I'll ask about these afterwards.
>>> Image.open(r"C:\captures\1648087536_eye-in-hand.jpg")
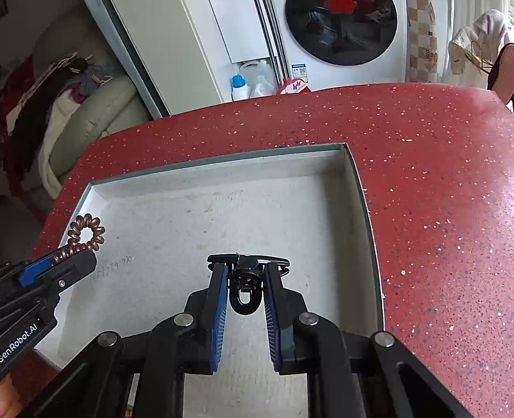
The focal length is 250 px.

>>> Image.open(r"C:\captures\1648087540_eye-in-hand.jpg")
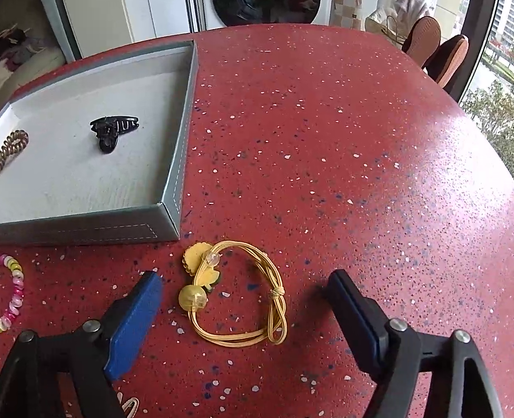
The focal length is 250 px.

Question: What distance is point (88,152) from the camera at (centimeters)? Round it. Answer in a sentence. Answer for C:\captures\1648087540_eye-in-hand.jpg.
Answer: It's about 17 cm away.

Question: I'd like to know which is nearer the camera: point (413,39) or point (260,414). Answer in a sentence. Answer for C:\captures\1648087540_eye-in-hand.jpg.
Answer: I'd say point (260,414).

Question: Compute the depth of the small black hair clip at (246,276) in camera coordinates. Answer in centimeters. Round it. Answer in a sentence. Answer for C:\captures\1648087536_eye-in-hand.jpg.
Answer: That's 11 cm.

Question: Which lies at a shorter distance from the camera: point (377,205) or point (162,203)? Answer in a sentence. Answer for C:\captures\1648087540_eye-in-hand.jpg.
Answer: The nearer one is point (162,203).

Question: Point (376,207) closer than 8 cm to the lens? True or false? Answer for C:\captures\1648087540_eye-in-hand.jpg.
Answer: false

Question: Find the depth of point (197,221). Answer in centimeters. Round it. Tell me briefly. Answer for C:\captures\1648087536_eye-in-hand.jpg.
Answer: Estimated at 23 cm.

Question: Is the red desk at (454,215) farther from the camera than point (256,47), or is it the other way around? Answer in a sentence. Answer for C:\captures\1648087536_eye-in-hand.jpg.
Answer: That's point (256,47).

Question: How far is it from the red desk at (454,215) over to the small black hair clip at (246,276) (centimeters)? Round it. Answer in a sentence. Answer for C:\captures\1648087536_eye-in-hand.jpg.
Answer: They're about 19 cm apart.

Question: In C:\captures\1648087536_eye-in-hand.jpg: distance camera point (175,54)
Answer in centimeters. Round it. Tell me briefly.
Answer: Approximately 78 cm.

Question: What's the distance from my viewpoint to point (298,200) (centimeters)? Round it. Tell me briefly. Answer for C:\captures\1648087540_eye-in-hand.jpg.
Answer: Close to 15 cm.

